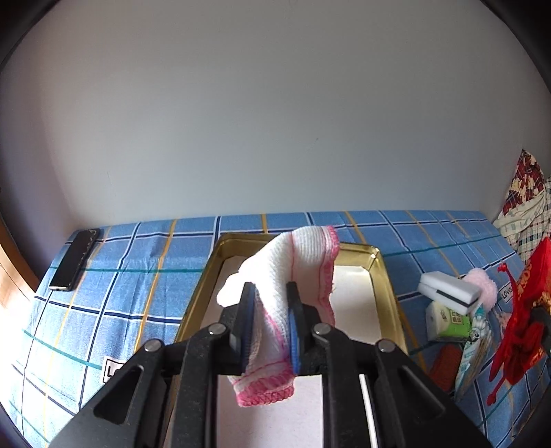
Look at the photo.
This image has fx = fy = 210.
[INFO] the spot at pixel (363, 359) distance from lens: 0.064 metres.
[INFO] estimated depth of the gold-rimmed tray at (385, 275): 0.200 metres.
[INFO] larger camera distance the spot at pixel (354, 213) or the spot at pixel (427, 292): The spot at pixel (354, 213).
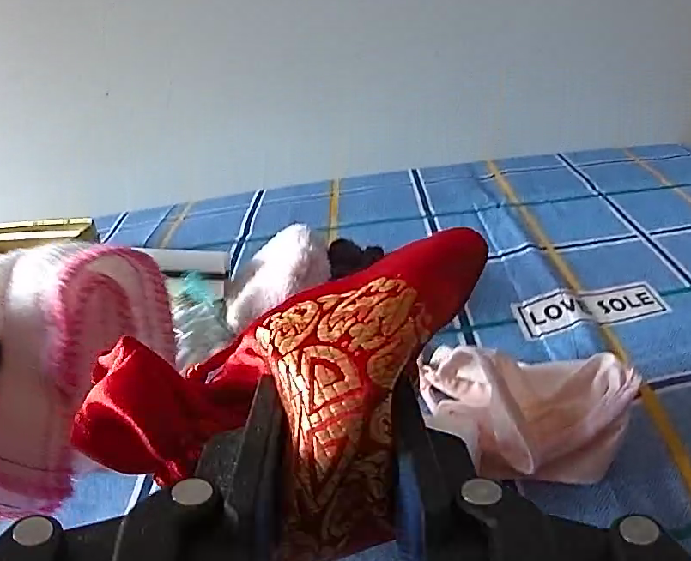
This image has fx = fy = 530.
[INFO] the spot at pixel (626, 144) distance from lens: 0.520 metres.
[INFO] estimated depth of the red pouch at (350, 393): 0.097 metres.
[INFO] larger camera distance the spot at pixel (42, 5) or the spot at pixel (41, 351): The spot at pixel (42, 5).
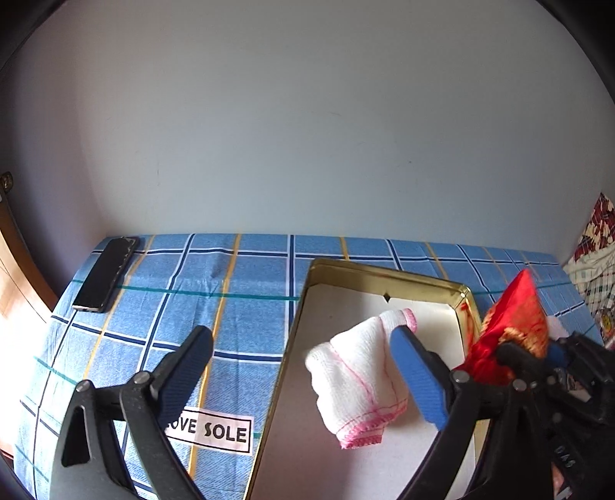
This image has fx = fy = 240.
[INFO] the blue checked cloth at (230, 307) distance from lens: 0.251 metres.
[INFO] estimated depth of the gold tray at (380, 275): 0.258 metres.
[INFO] larger camera distance the spot at pixel (251, 64) or the black phone at (107, 275): The black phone at (107, 275).
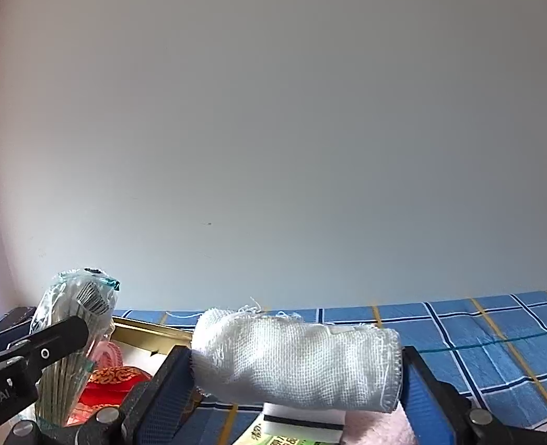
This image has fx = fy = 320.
[INFO] the spot at pixel (109, 103) distance from lens: 0.440 metres.
[INFO] estimated depth of the spot at pixel (214, 222): 0.454 metres.
[INFO] larger camera distance the white gauze roll at (297, 367) or the tin at (148, 328): The tin.
